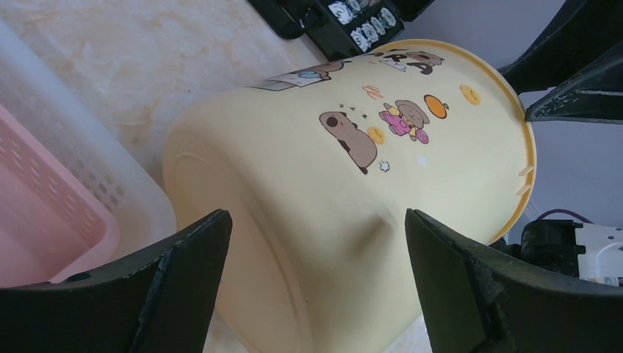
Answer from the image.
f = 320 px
The gripper's remaining advance to be level with the pink container at (59, 228) is 4.5 centimeters.
Relative to the end effector, the pink container at (59, 228) falls on the left.
Compared with the jaws, the basket at (44, 106) is off to the left.
